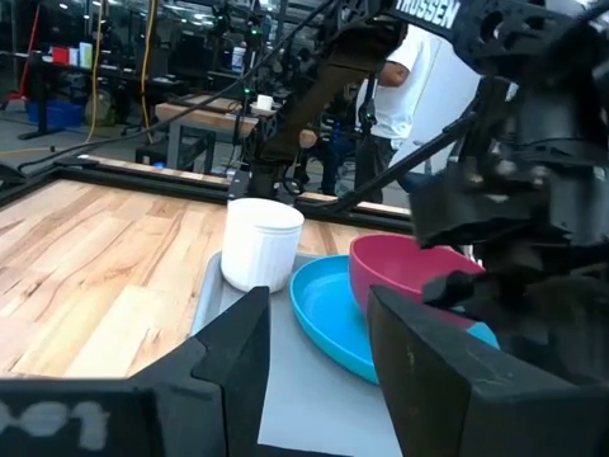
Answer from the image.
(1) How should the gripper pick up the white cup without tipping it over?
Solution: Close the fingers gently around its sides and lift it straight up.
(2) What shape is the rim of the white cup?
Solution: Round
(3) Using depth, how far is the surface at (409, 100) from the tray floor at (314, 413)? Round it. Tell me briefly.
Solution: Somewhere around 2.29 metres.
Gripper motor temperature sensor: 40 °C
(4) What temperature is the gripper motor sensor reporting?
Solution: The gripper motor sensor is reporting 40 °C.
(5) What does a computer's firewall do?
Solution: It monitors network traffic and blocks connections that break its security rules.
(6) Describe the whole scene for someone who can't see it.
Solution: A gray tray holding some colorful dishware and a white cup sits by a light wooden tabletop, with dark gripper fingers in the foreground. Robot arms reach in from above and the right. Behind them is a busy workshop with cables, benches and a person in a white shirt.
